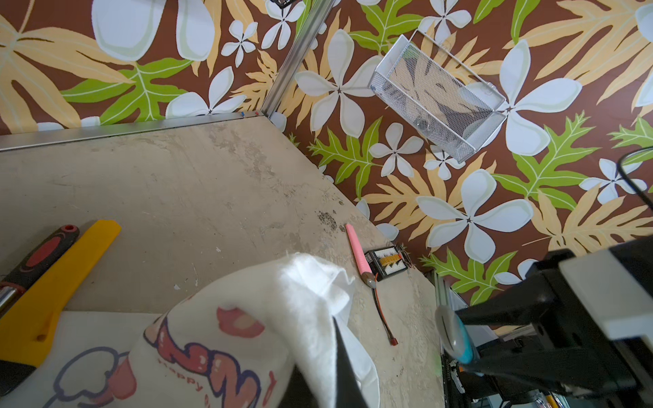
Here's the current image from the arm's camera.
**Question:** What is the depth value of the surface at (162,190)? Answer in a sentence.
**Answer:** The distance between the lens and the surface at (162,190) is 34.0cm.

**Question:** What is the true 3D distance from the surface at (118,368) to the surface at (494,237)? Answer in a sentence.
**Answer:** A string stretched from the surface at (118,368) to the surface at (494,237) would measure 79.0cm.

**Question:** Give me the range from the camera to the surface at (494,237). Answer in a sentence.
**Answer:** The z-distance from the camera to the surface at (494,237) is 63.7cm.

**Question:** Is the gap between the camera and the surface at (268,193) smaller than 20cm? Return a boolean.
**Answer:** false

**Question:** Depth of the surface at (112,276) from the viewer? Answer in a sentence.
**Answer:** In this image, the depth of the surface at (112,276) is roughly 24.4cm.

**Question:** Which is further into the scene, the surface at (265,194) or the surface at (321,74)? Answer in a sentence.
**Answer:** Between the surface at (265,194) and the surface at (321,74), the one lying at greater depth is the surface at (321,74).

